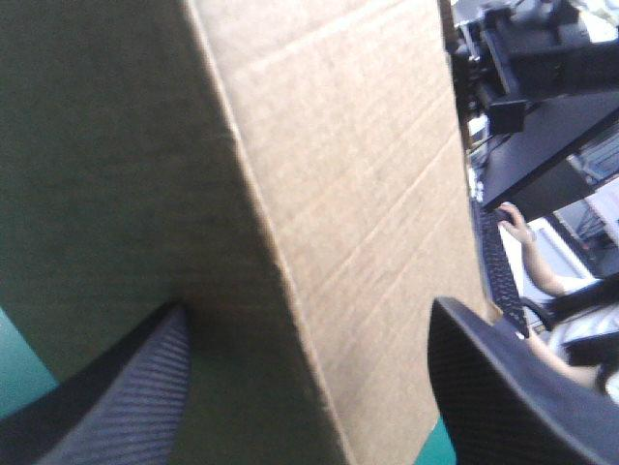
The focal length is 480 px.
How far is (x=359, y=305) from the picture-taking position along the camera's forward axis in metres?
0.138

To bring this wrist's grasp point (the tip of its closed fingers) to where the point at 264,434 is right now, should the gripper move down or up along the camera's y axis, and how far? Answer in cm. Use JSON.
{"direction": "down", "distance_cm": 3.0}

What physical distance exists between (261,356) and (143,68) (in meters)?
0.071

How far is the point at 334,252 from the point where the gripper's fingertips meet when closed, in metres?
0.022

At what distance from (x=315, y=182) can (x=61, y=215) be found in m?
0.065

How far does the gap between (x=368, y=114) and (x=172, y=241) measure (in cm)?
7.1

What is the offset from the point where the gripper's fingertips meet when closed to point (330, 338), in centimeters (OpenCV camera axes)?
(0.5, 0.2, 0.3)

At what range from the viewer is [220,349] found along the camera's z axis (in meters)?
0.121

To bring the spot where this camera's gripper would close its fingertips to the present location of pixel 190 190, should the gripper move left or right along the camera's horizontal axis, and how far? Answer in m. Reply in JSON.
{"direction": "left", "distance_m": 0.026}

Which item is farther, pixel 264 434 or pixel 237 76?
pixel 264 434

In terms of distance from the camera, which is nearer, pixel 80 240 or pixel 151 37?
pixel 151 37

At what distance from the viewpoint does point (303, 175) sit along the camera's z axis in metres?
0.114

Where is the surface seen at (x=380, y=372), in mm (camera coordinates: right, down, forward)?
(23, 51, 149)

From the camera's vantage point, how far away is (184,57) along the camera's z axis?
0.289 feet

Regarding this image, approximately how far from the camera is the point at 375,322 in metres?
0.147

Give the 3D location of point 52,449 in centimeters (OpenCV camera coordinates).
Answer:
(-3.2, 3.1, 6.1)

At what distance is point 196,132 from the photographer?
3.70 inches

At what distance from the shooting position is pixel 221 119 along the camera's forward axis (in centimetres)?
9.1

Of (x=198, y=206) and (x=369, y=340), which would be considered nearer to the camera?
(x=198, y=206)

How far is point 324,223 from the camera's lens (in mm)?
122

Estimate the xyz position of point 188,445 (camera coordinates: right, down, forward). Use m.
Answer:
(-0.036, 0.073, 0.149)

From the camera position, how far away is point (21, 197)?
0.126 metres

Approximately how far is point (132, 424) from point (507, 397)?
0.209 feet

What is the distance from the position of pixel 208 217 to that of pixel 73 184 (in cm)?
3.8

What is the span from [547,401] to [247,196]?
63mm
